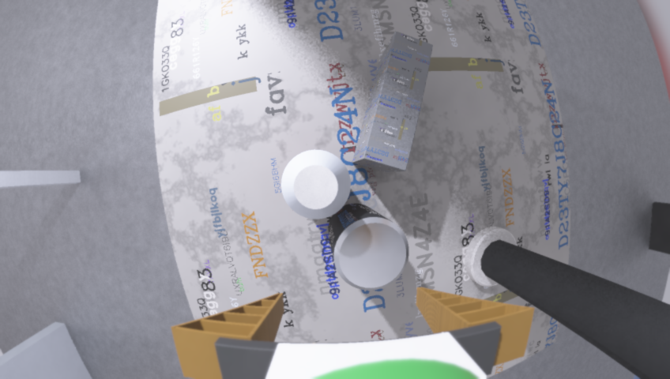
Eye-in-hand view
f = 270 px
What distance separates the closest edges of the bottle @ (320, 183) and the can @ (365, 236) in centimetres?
1.4 centimetres
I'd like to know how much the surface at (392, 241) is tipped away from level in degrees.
0 degrees
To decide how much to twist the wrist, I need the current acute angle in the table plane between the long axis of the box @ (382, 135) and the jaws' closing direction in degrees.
73 degrees
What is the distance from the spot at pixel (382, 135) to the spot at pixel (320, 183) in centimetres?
10.4 centimetres
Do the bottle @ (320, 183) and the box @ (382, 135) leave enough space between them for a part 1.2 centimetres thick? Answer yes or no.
Yes
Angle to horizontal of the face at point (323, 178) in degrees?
0 degrees
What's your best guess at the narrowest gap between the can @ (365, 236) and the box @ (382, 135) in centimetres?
4.7 centimetres
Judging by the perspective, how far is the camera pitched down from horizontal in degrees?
85 degrees
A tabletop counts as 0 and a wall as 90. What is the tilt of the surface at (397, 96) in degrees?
0 degrees
